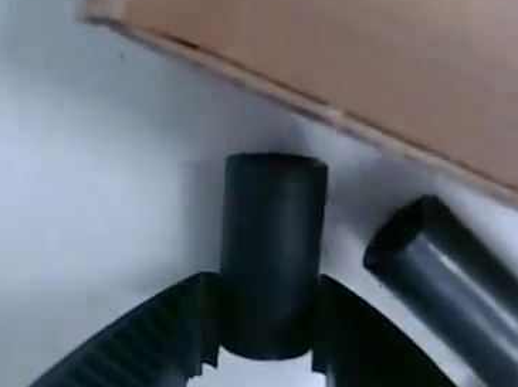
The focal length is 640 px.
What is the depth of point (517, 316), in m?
0.104
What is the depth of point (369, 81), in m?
0.111
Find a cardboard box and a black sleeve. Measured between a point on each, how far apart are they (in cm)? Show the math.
Cardboard box: at (430, 7), depth ≈ 10.9 cm
Black sleeve: at (273, 227), depth ≈ 10.5 cm
Gap across the image ≈ 4.6 cm
Depth gap = 10.9 - 10.5 = 0.4 cm
Straight-line distance = √(gap across the image² + depth gap²) = √(4.6² + 0.4²) = 4.6 cm
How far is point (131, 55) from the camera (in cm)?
11.5
